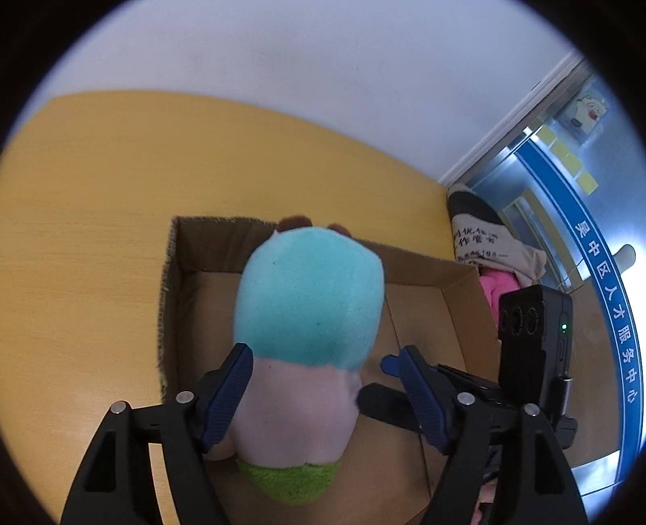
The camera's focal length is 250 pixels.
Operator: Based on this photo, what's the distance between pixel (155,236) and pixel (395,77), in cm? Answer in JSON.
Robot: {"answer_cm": 62.9}
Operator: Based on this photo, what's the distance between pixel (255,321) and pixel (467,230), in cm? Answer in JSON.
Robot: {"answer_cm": 62.7}
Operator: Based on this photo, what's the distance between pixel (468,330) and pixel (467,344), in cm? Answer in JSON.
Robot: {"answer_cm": 2.6}
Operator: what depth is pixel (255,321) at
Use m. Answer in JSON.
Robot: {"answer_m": 0.138}
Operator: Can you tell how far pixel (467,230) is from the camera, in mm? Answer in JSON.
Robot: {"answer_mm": 582}
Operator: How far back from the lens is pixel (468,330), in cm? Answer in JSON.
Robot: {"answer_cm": 36.1}
